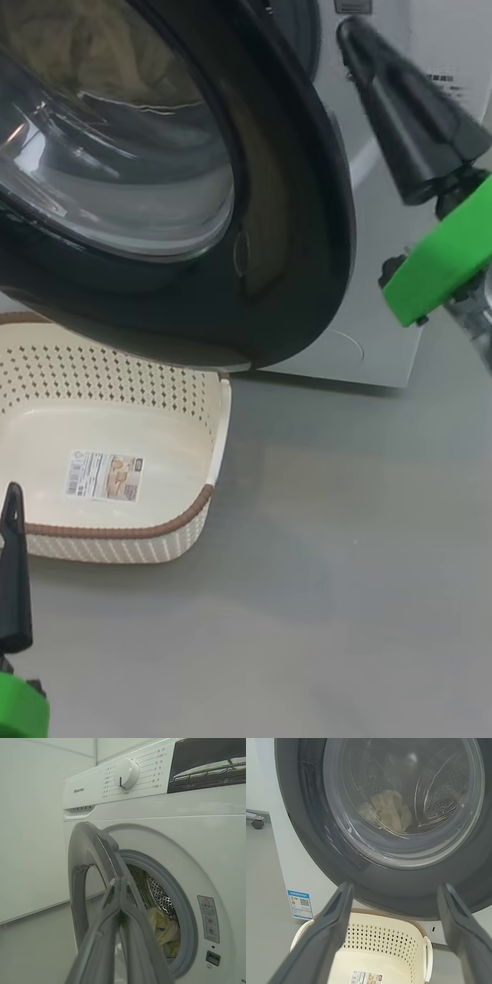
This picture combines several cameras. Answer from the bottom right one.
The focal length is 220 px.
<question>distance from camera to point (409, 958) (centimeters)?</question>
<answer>57.2</answer>
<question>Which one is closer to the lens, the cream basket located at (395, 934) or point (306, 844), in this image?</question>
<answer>point (306, 844)</answer>
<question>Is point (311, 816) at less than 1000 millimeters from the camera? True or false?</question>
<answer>true</answer>
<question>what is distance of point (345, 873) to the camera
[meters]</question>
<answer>0.489</answer>
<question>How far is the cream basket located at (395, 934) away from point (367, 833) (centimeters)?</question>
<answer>28.3</answer>
